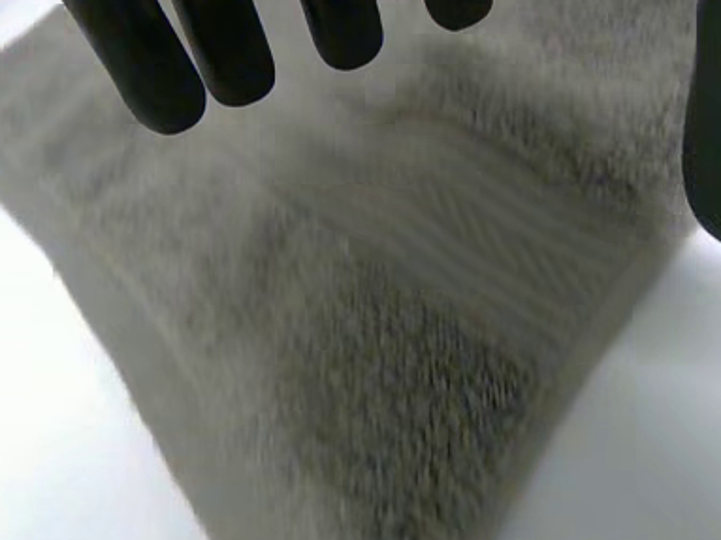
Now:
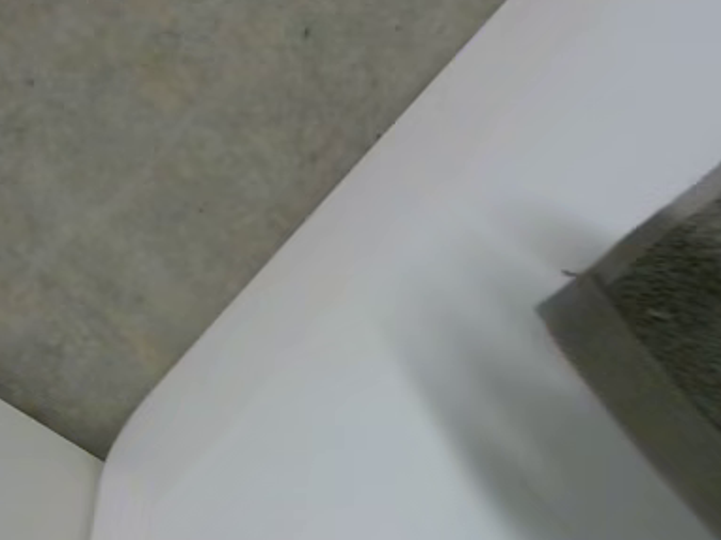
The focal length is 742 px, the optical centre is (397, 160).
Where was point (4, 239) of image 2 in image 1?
out of view
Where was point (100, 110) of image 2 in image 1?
out of view
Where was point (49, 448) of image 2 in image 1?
out of view
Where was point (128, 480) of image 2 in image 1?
out of view
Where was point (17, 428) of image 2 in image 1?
out of view
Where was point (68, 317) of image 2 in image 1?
out of view
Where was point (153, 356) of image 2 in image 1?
out of view
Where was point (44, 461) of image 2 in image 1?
out of view
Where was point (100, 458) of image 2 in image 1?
out of view
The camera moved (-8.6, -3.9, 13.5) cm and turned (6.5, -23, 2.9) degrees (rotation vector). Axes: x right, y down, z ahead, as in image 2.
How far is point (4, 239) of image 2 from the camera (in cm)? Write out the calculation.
Match in image 1: out of view, so can't triangulate
Depth by eye ≈ 54.0 cm
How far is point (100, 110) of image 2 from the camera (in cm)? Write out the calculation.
Match in image 1: out of view, so can't triangulate
Depth by eye ≈ 53.9 cm
